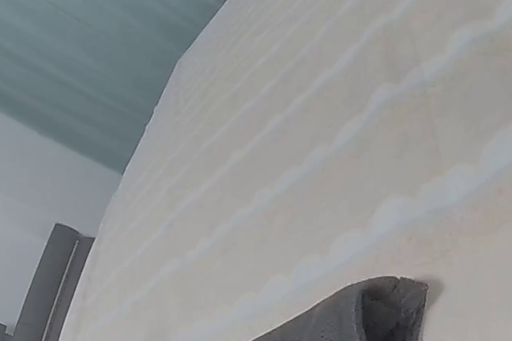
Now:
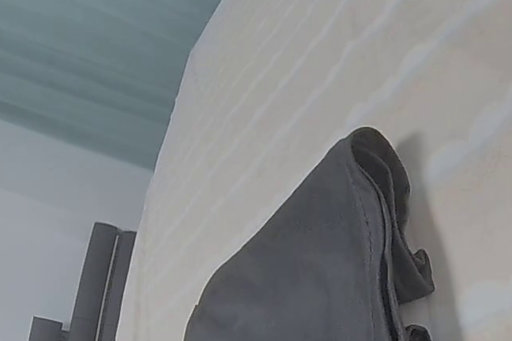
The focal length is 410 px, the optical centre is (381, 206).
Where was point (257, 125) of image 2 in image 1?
[233, 174]
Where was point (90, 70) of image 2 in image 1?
[73, 64]
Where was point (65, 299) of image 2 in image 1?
[14, 302]
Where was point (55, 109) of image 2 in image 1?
[32, 98]
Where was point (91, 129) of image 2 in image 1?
[66, 126]
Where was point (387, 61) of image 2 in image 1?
[455, 133]
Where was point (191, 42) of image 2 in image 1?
[183, 50]
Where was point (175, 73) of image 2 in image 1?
[161, 80]
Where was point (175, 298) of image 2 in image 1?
out of view
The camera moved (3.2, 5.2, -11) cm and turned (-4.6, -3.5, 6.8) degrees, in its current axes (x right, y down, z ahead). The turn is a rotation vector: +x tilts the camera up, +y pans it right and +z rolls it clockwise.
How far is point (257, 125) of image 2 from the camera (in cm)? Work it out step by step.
In image 1: (233, 174)
Lens distortion: too large to triangulate
Depth by eye: about 45.1 cm
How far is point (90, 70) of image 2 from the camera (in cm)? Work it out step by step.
In image 1: (73, 64)
Lens distortion: too large to triangulate
Depth by eye: about 177.9 cm
